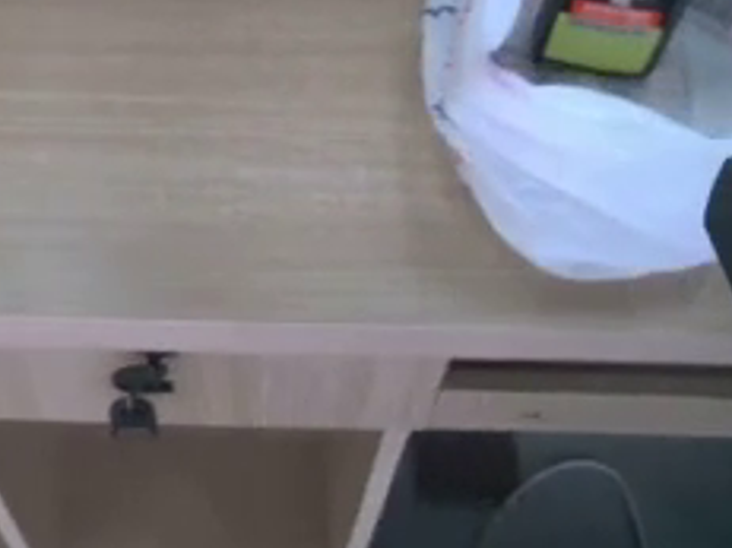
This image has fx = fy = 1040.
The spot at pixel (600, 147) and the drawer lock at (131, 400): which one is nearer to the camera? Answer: The spot at pixel (600, 147)
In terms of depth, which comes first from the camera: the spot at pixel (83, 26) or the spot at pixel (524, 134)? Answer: The spot at pixel (524, 134)
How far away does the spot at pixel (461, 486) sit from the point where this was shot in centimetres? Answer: Approximately 114.8 centimeters
